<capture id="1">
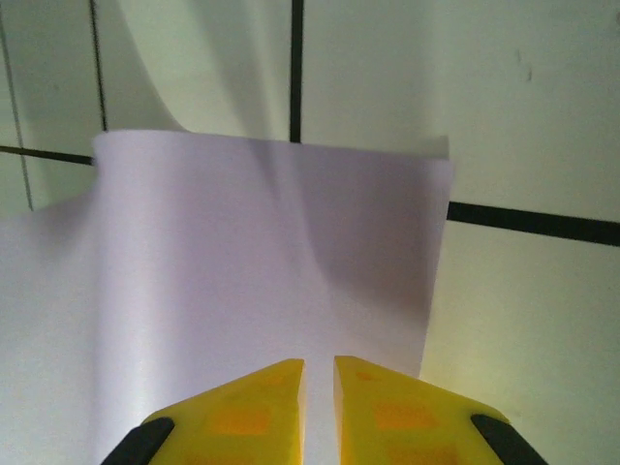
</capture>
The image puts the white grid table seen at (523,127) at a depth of 6.7 centimetres.
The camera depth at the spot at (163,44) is 12.2 centimetres.
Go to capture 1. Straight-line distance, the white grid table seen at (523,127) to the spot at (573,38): 1.5 centimetres.
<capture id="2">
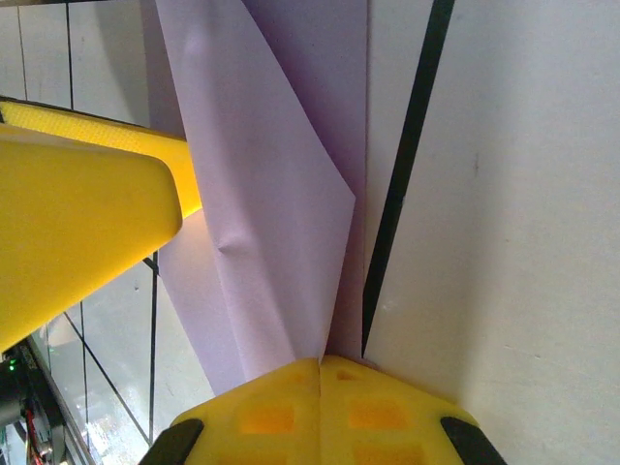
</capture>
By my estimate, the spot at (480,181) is 6.3 centimetres from the camera.
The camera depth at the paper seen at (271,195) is 9.0 centimetres.
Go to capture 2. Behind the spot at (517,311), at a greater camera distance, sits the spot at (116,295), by 13.2 centimetres.
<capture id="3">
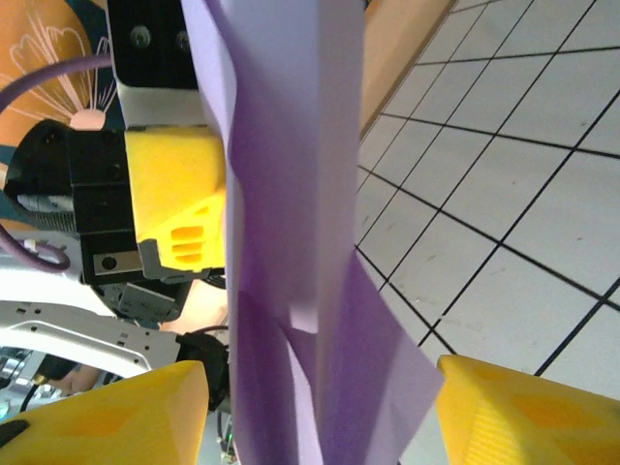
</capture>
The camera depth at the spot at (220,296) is 82.3 centimetres.
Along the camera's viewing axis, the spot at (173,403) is 7.5 centimetres out.
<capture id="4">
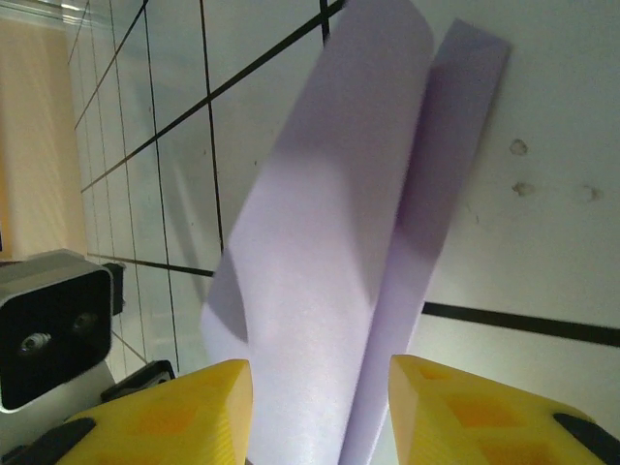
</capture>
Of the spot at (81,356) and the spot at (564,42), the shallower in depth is the spot at (564,42).
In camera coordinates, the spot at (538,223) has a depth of 8.6 centimetres.
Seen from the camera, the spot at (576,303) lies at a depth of 8.1 centimetres.
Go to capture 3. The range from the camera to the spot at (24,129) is 62.4 centimetres.
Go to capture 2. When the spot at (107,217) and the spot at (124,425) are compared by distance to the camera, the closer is the spot at (107,217).
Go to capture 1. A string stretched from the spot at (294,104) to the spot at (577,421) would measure 9.0 centimetres.
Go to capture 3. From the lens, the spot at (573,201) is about 30.3 centimetres away.
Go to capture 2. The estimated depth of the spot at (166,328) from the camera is 15.8 centimetres.
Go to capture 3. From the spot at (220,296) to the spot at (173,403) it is 77.3 centimetres.
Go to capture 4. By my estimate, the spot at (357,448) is 13.3 centimetres from the camera.
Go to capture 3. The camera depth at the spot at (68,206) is 22.2 centimetres.
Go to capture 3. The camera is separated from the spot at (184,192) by 10.1 centimetres.
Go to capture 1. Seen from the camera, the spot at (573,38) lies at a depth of 6.1 centimetres.
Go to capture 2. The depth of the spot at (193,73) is 9.9 centimetres.
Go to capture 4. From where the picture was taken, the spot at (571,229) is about 8.1 centimetres away.
